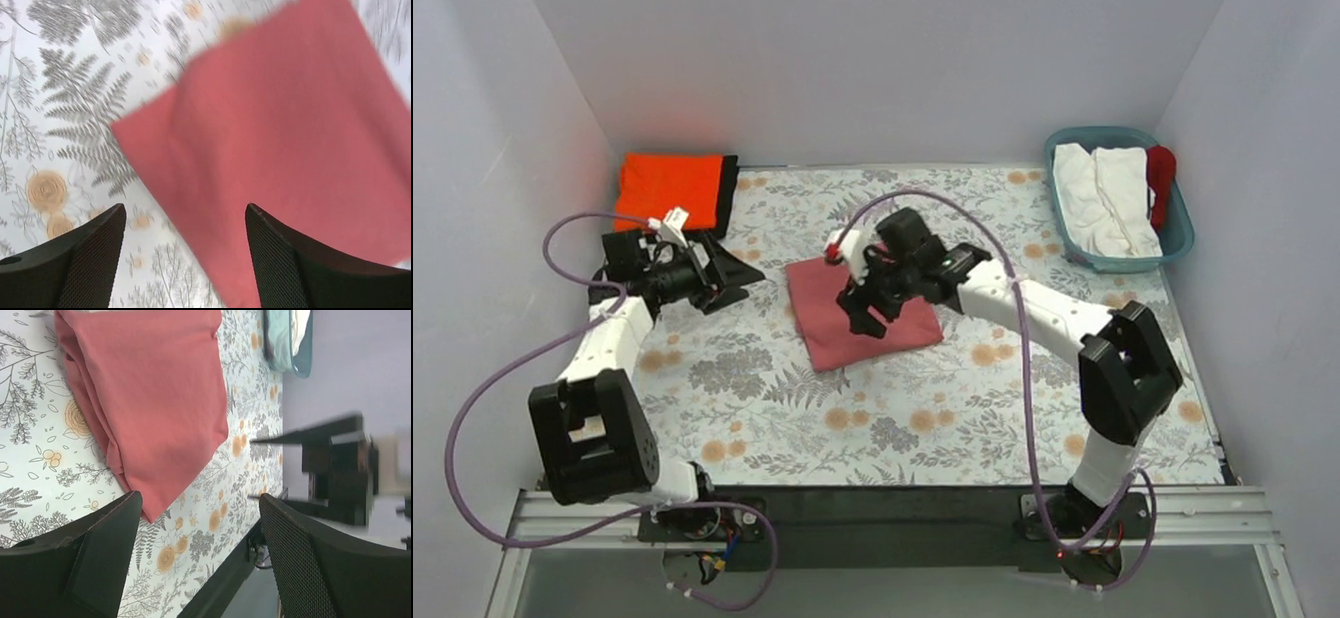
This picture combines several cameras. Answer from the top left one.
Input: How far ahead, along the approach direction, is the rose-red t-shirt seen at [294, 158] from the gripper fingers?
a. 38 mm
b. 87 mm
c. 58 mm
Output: b.
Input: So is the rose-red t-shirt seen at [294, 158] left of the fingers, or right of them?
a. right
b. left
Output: a.
